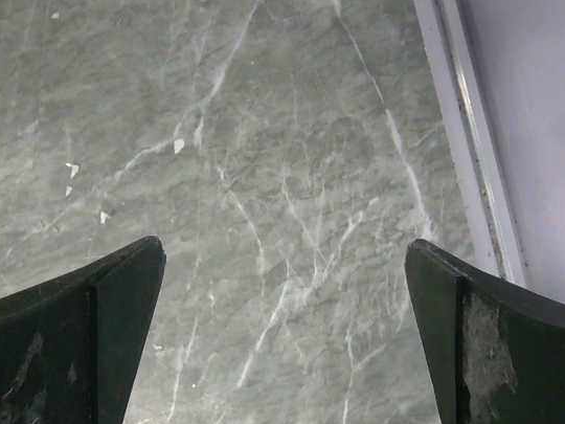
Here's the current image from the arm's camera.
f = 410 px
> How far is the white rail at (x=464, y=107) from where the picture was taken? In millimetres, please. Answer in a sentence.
The distance from the camera to the white rail at (x=464, y=107) is 314 millimetres.
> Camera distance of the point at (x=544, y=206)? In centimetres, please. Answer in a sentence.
The point at (x=544, y=206) appears at a camera distance of 29.3 centimetres.
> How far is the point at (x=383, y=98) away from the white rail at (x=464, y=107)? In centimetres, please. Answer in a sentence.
From the point at (x=383, y=98) to the white rail at (x=464, y=107) it is 6.9 centimetres.
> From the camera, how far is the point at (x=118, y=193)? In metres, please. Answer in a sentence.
The camera is separated from the point at (x=118, y=193) by 0.302 metres.
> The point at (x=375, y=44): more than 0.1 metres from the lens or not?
Yes
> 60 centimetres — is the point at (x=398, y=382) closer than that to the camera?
Yes
